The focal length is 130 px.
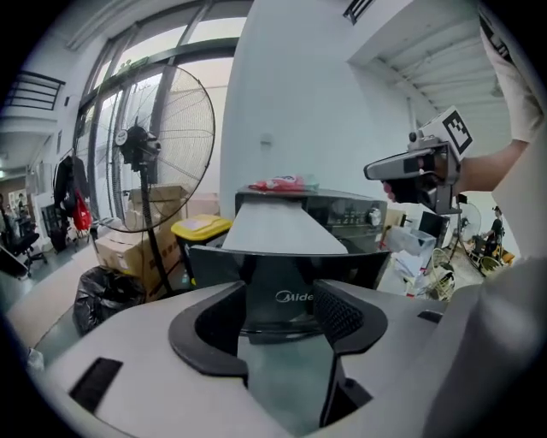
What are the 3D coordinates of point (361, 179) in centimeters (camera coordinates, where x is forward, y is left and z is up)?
(119.1, -88.4, 41.7)

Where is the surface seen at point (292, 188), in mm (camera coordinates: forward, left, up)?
(479, -60, 114)

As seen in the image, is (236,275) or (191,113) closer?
(236,275)

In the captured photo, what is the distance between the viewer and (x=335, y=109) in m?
0.961

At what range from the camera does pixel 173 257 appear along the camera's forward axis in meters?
1.028

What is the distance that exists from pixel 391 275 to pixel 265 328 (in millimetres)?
927

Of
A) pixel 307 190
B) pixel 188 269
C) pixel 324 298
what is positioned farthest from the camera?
pixel 188 269

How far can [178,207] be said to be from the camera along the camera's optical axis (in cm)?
102.8

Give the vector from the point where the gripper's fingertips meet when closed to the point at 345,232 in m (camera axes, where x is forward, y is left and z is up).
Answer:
(0.306, -0.230, 0.007)

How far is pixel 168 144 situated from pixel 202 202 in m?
0.833

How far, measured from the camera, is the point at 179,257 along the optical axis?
3.685 feet

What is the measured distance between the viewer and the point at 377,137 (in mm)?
1085

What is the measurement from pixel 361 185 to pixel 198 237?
5.082ft

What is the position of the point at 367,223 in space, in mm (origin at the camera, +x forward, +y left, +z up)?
(435, -347, -19)

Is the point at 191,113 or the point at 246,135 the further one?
the point at 191,113

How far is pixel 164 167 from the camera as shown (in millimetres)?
1195

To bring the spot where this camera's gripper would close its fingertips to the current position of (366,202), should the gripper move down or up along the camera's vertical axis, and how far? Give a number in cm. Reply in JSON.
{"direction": "up", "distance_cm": 11.3}

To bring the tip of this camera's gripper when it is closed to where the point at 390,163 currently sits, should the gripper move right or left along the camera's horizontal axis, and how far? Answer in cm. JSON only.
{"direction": "right", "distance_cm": 15.4}

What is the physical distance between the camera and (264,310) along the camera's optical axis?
3.87 inches

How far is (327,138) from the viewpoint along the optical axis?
1036 mm

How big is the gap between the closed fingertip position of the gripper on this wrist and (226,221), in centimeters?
99.1

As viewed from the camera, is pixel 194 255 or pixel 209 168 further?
pixel 209 168

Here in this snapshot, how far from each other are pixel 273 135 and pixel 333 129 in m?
0.584

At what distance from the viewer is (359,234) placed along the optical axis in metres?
0.437

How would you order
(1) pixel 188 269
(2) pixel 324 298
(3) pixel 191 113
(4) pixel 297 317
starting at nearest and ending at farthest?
(2) pixel 324 298, (4) pixel 297 317, (1) pixel 188 269, (3) pixel 191 113

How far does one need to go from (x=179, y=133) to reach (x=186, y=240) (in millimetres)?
1272

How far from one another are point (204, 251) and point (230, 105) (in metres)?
1.267
